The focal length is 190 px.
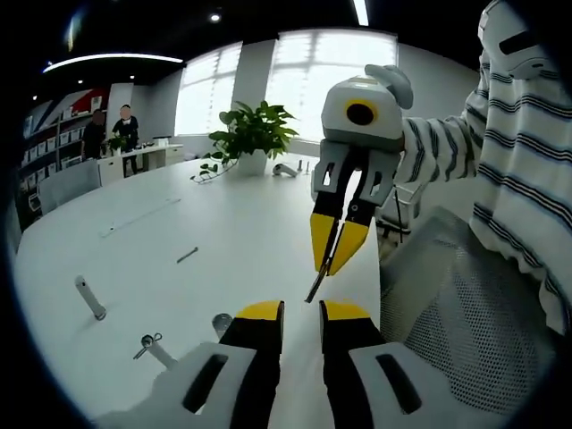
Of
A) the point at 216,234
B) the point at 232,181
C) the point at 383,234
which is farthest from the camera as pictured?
the point at 383,234

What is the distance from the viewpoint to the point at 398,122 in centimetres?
13.1

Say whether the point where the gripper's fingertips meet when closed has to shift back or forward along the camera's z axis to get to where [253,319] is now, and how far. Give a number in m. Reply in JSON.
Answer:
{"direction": "back", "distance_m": 0.030}

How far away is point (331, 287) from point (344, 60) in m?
2.675

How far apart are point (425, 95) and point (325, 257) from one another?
251.7cm

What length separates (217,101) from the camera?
2632mm

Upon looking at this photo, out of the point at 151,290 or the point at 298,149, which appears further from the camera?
the point at 298,149

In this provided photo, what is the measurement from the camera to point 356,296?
10.33 inches

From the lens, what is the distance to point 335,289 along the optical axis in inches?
10.81

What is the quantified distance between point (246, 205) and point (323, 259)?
0.426m

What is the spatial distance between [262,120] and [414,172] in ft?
2.487

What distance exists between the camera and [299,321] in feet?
0.702

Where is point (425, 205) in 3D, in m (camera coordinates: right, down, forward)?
(1.495, -0.159, 1.872)

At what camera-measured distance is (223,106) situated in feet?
8.645

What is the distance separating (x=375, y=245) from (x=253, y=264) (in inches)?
10.82

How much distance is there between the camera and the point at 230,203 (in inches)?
20.69

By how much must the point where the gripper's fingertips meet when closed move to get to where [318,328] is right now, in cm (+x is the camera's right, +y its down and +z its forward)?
(2.1, 7.7, 9.1)

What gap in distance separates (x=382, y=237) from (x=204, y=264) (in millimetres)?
1868

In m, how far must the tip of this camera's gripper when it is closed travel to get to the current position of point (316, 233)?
0.061

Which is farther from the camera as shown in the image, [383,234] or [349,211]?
[383,234]

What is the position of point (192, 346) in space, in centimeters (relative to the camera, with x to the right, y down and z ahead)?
(-11.8, 14.2, 15.1)

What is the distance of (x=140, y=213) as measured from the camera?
1.295ft

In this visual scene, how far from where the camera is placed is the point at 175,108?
2934 mm

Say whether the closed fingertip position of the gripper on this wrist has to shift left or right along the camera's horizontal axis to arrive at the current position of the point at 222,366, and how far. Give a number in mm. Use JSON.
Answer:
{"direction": "left", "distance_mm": 32}

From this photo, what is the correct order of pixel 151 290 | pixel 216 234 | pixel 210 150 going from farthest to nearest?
pixel 210 150 → pixel 216 234 → pixel 151 290

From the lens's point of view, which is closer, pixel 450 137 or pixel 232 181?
pixel 450 137

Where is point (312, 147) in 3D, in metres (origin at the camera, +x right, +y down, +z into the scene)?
(0.176, -0.922, 2.324)
